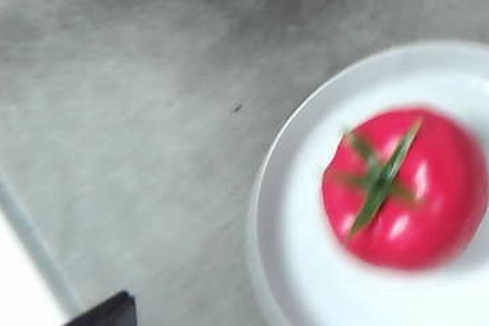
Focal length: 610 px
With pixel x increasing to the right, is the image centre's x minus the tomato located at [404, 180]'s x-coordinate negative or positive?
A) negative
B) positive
A
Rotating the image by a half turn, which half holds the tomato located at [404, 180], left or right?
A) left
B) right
A
